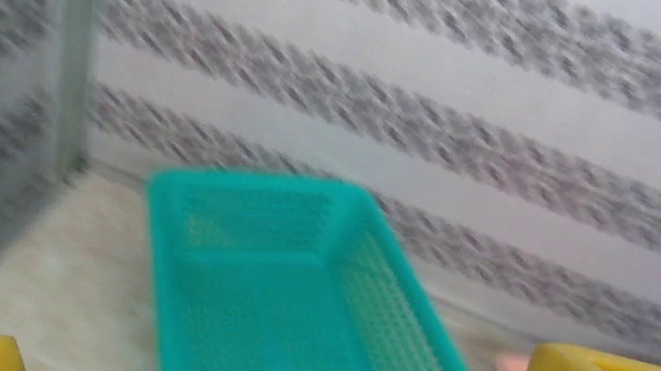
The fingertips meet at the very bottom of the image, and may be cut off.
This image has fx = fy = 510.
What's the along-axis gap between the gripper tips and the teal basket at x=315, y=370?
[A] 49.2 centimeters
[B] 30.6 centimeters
[B] 30.6 centimeters
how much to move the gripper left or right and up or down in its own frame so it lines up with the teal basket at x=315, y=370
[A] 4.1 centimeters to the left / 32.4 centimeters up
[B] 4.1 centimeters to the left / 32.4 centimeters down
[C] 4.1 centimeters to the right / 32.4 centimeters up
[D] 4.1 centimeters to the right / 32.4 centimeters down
[D] 4.1 centimeters to the right / 32.4 centimeters down
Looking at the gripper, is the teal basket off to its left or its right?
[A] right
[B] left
[A] right
